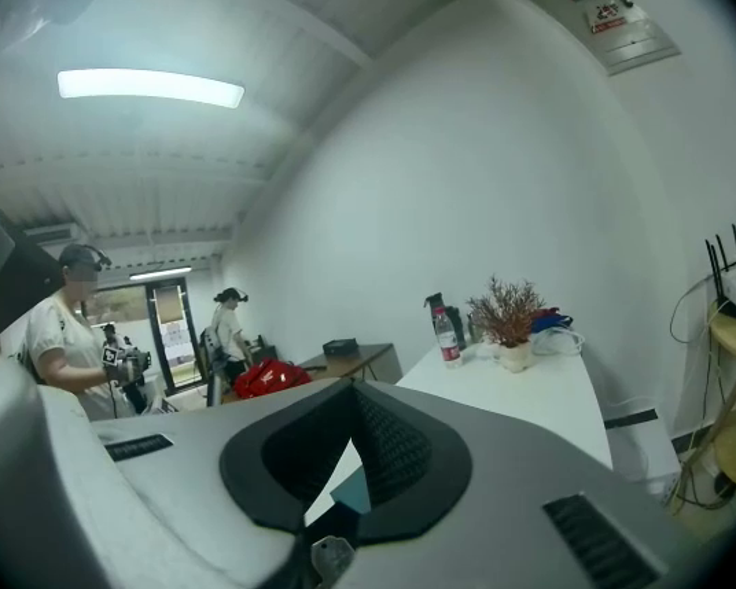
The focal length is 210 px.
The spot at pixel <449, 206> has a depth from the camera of 1165mm.
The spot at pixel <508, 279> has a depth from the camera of 1039mm.
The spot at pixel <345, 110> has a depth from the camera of 1479mm.
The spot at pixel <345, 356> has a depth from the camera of 1563mm.
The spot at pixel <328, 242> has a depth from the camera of 1862mm.
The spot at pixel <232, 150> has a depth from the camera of 1863mm.
